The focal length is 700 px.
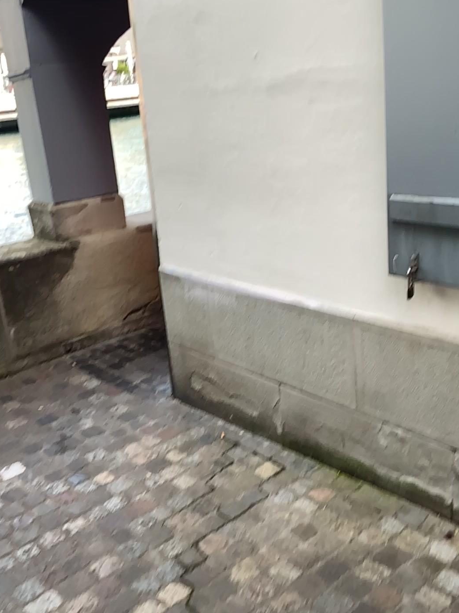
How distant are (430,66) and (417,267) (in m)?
0.60

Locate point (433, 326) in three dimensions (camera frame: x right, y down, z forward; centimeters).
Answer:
(66, 7, 226)

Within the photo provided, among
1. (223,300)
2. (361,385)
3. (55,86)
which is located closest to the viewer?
(361,385)

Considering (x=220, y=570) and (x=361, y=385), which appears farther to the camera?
(x=361, y=385)

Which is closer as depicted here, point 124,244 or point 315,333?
point 315,333

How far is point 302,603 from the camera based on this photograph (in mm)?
2080

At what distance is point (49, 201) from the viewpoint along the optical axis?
433 cm

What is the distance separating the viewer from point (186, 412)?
3.46m

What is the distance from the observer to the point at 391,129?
215 cm

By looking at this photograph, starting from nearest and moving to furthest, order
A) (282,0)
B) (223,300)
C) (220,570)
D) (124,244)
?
(220,570) → (282,0) → (223,300) → (124,244)

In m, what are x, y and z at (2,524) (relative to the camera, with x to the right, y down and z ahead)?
(-0.87, 0.84, 2.69)

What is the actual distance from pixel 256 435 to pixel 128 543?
86 cm

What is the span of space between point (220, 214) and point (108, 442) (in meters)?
1.17

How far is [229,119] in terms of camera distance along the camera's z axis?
2801 millimetres

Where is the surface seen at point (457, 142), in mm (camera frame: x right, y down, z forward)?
(639, -461, 1964)

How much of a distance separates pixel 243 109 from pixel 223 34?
29cm

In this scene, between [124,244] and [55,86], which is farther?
[124,244]

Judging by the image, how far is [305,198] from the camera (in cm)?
259

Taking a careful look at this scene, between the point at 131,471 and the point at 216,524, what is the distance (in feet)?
1.90

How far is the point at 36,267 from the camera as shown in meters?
4.15

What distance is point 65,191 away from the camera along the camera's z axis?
433cm

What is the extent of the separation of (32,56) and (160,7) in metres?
1.32

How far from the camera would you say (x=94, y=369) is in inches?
161
